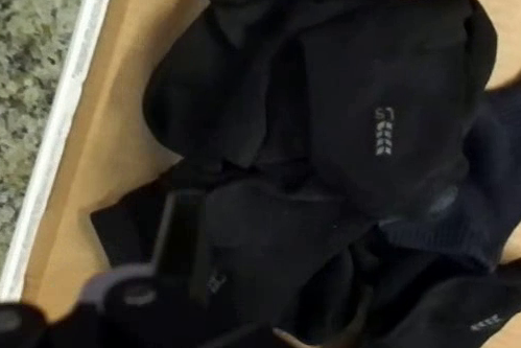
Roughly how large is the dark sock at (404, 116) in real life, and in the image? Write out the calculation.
Real size: about 11.2 cm
Endpoints: (393, 0), (414, 216)
Apparent size = sqrt((414 - 393)^2 + (216 - 0)^2) = 217 px
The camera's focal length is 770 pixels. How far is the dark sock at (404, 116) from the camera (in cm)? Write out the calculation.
Depth = focal length * real size / apparent size = 770 * 11.2 / 217 = 39.7 cm
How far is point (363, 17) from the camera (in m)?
0.370
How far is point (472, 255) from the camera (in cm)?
42.4
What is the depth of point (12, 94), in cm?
40.9
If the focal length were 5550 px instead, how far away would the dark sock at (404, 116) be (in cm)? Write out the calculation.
Depth = focal length * real size / apparent size = 5550 * 11.2 / 217 = 286.5 cm
